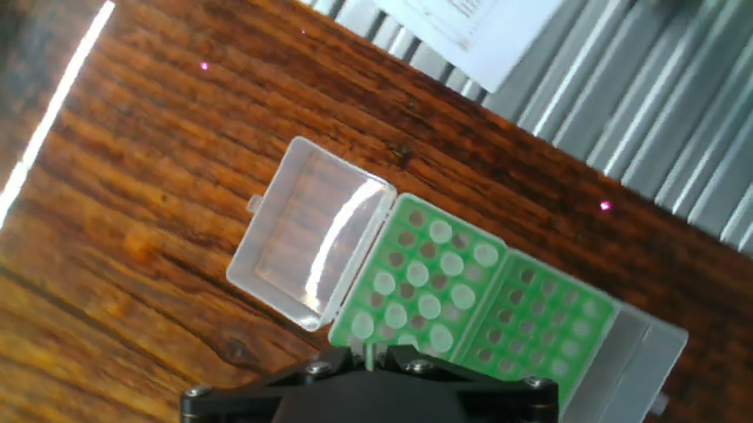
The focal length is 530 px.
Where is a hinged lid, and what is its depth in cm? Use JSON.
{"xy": [325, 205], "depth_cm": 49.7}
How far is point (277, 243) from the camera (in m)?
0.464
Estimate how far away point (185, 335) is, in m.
0.510
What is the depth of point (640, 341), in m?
0.471
